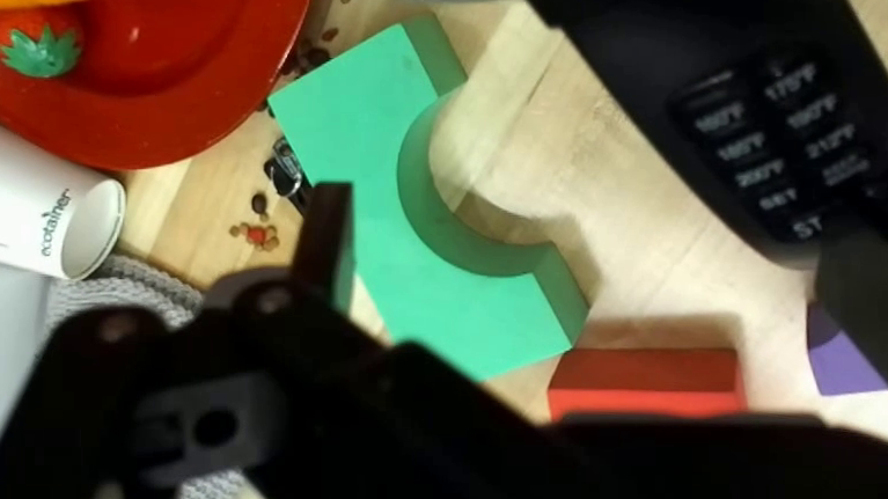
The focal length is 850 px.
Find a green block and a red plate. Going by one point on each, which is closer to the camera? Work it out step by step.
Green block: pixel (476, 298), depth ≈ 36.1 cm
Red plate: pixel (193, 28), depth ≈ 41.8 cm
Compare the depths: 36.1 < 41.8
Closer: green block
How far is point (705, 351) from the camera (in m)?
0.363
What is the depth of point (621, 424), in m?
0.096
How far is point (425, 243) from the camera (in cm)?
36.4
